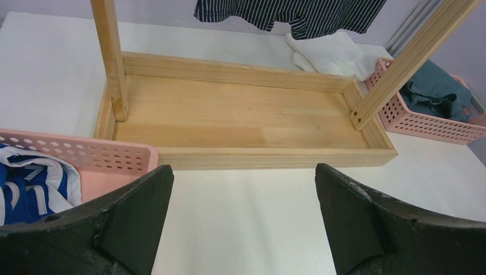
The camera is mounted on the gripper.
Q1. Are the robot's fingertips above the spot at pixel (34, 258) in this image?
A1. yes

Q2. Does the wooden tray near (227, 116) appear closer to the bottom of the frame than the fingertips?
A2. no

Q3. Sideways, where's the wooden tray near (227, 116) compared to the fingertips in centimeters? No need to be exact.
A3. left 4

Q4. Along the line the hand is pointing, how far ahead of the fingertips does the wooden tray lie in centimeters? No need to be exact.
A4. 28

